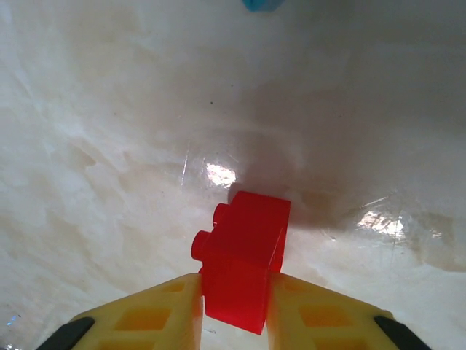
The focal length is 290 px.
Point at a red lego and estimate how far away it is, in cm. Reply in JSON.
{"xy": [243, 249], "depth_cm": 8.2}
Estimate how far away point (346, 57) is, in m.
0.074
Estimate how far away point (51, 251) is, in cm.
16.6
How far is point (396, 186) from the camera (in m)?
0.085
